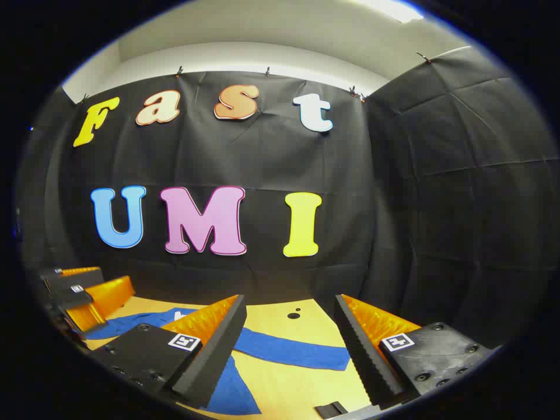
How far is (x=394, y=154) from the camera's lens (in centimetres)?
75.0

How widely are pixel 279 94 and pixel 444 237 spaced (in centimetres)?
107.0

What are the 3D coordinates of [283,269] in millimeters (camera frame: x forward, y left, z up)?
(802, -16, -302)

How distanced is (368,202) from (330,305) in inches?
25.71

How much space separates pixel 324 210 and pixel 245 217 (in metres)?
0.350

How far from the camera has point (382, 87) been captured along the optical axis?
72.7cm

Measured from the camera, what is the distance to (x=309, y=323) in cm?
62.2

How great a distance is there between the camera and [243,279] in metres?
0.769

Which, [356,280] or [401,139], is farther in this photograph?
[356,280]

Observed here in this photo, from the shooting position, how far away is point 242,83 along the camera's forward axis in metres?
0.755

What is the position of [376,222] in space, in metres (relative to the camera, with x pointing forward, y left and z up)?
(0.850, -0.485, -0.070)

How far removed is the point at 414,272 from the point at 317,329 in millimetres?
504

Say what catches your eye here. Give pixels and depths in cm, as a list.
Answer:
- table [302, 325]: 60.8 cm

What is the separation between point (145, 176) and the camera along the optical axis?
25.40 inches

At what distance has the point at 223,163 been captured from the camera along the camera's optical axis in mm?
728

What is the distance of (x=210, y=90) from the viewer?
71.7cm

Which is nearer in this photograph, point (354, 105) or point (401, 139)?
point (401, 139)
